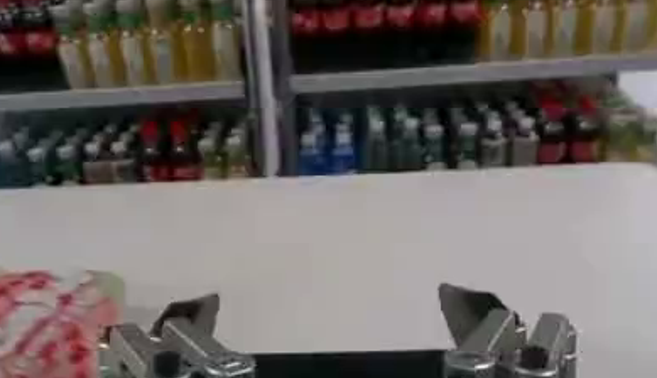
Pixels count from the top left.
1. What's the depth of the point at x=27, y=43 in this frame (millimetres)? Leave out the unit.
1273
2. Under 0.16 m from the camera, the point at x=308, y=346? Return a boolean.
false
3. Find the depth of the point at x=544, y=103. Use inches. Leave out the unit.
54.2
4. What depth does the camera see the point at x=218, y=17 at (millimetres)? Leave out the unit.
1256
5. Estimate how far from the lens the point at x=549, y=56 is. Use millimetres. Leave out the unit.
1277
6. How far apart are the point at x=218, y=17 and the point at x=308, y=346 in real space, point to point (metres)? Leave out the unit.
1.032
